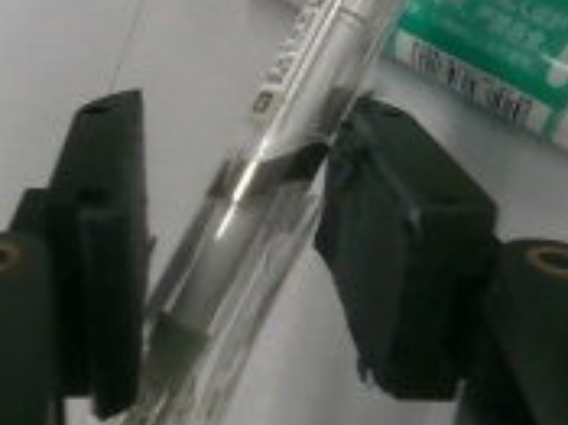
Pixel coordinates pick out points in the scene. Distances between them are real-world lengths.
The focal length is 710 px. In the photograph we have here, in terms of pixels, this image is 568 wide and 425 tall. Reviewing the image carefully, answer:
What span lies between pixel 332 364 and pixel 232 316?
6.4 cm

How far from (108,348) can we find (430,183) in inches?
1.54

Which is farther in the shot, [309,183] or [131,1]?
[131,1]

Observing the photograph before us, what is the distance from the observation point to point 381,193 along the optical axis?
8.2 centimetres

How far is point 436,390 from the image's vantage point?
0.270ft

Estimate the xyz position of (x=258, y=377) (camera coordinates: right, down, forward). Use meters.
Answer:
(-0.006, 0.035, 0.151)

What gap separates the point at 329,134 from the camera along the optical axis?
0.094m

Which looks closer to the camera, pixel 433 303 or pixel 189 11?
pixel 433 303

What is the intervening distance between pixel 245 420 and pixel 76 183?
8.9cm

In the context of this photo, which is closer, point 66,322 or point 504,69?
point 66,322

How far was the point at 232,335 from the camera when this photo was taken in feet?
0.295

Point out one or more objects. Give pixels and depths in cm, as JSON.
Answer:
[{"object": "pen", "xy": [277, 170], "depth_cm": 9.1}]

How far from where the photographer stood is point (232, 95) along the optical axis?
171 mm

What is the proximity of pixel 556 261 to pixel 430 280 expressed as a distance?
0.013 meters

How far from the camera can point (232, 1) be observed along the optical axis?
0.179 m

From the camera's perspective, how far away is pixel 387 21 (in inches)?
3.89

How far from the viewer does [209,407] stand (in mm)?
90

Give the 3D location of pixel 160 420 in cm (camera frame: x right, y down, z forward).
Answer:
(-1.5, 2.5, 8.4)
